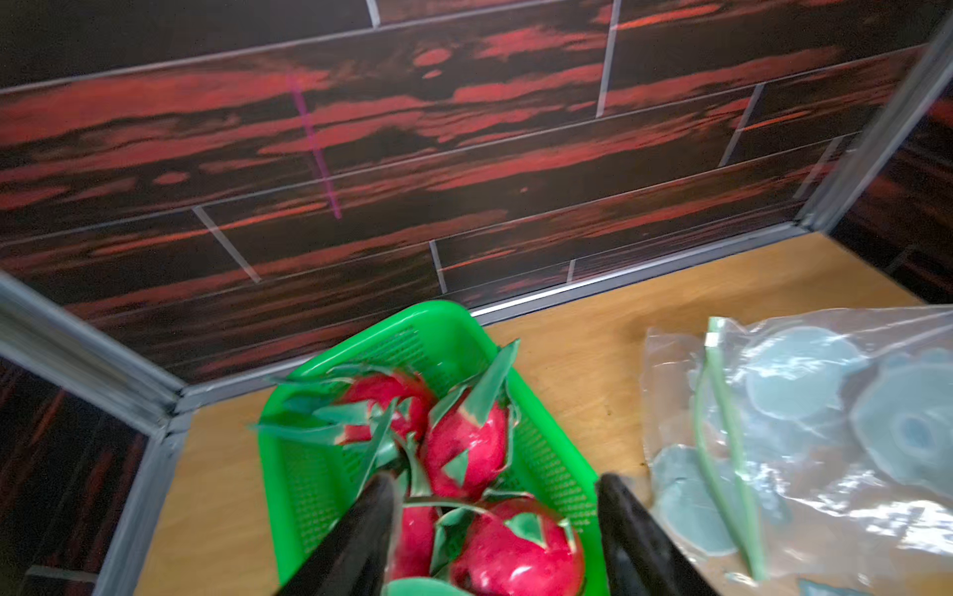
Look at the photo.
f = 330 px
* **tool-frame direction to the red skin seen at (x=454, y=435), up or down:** Down
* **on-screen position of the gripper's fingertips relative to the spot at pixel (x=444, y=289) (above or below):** Below
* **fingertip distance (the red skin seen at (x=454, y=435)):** 251 mm
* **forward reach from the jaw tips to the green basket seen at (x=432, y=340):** 310 mm
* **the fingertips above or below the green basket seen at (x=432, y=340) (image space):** Below
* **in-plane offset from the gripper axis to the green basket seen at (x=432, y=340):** Left: 73 mm and down: 154 mm
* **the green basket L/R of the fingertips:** Left
